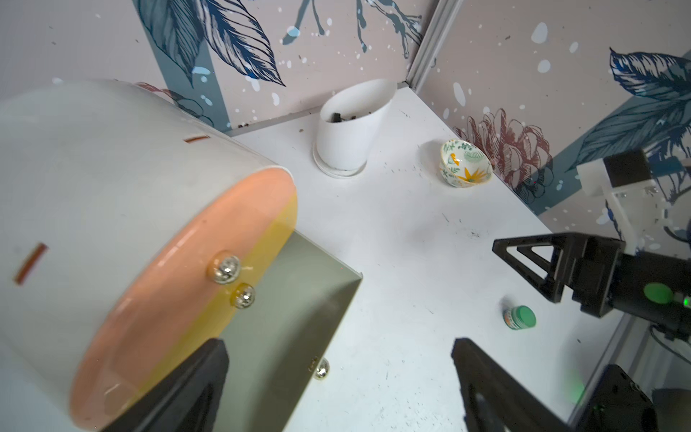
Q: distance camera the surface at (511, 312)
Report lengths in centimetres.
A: I'd say 41.9cm.
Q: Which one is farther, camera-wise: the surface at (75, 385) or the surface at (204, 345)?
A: I'd go with the surface at (75, 385).
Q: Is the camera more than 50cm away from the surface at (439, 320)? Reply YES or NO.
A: NO
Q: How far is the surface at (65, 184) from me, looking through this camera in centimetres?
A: The depth is 13.9cm.
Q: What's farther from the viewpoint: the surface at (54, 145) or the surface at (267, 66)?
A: The surface at (267, 66) is the farther one.
